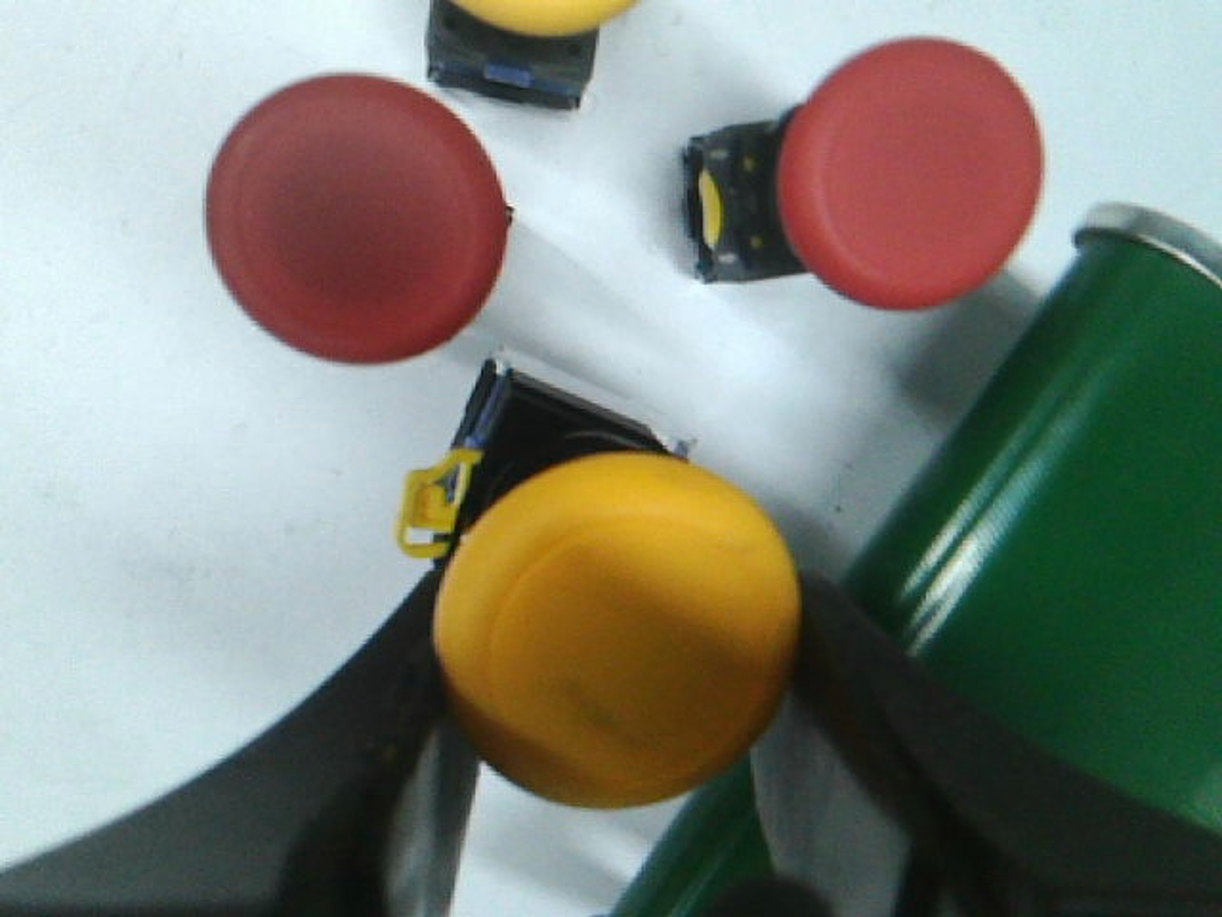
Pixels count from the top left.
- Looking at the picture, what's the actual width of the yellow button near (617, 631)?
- 0.037 meters
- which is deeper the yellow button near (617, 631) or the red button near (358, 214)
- the red button
